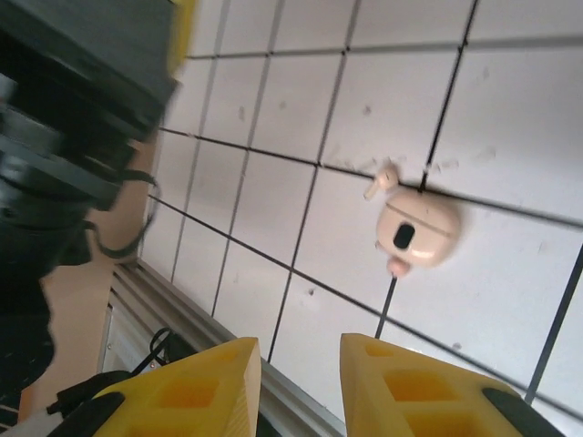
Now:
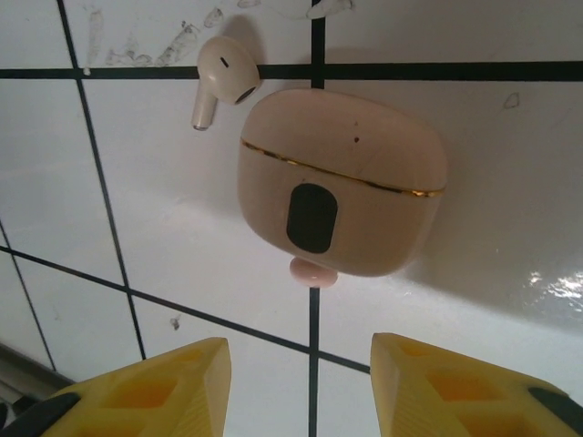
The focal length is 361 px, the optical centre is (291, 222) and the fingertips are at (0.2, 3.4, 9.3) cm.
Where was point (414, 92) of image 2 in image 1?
[455, 203]
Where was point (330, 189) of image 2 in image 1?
[414, 226]
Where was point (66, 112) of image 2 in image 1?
[303, 178]
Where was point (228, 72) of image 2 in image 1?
[387, 180]
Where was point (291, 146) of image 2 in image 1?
[404, 208]
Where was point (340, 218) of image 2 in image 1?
[415, 238]
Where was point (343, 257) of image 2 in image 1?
[413, 254]
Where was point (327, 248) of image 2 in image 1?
[407, 249]
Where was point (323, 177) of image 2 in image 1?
[413, 220]
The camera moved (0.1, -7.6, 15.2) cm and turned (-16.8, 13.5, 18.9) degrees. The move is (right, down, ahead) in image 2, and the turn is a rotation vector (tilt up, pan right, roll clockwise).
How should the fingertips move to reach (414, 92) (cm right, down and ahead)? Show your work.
Match in image 1: (455, 203)
Lens distortion: small
Corrected for the turn = (455, 203) rotated by (16.8, -13.5, -18.9) degrees = (338, 59)
Shift in x = 338 − 414 = -76 px
Pixels from centre = 338 − 291 = 47 px
Depth = (focal length × move right − pixels from centre × move ahead) ÷ shift = (361 × 0.1 − 47 × 15.2) ÷ (-76) = (36.1 − 714.4) ÷ (-76) = -678.3 ÷ (-76) = 8.9 cm
Right of the camera = (x − centre x) × depth ÷ focal length = (414 − 291) × 8.9 ÷ 361 = 3.0 cm
Down from the camera = (y − centre y) × depth ÷ focal length = (92 − 222) × 8.9 ÷ 361 = -3.2 cm
From the fingertips = (right, down, depth) − fingertips = (3.0, -3.2, 8.9) − (0.2, 3.4, 9.3) = (2.8, -6.6, -0.4) cm
Between the fingers? no
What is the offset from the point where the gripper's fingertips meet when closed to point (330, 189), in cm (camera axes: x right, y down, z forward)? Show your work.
Match in image 1: (414, 226)
Lens distortion: small
Corrected for the turn = (414, 226) rotated by (16.8, -13.5, -18.9) degrees = (307, 94)
Shift in y = 94 − 189 = -95 px
Pixels from centre = 94 − 222 = -128 px
Depth = (focal length × move down − pixels from centre × move ahead) ÷ shift = (361 × (-7.6) − (-128) × 15.2) ÷ (-95) = (-2743.6 − (-1945.6)) ÷ (-95) = -798 ÷ (-95) = 8.4 cm
Right of the camera = (x − centre x) × depth ÷ focal length = (330 − 291) × 8.4 ÷ 361 = 0.9 cm
Down from the camera = (y − centre y) × depth ÷ focal length = (189 − 222) × 8.4 ÷ 361 = -0.8 cm
From the fingertips = (right, down, depth) − fingertips = (0.9, -0.8, 8.4) − (0.2, 3.4, 9.3) = (0.7, -4.2, -0.9) cm
Between the fingers? no
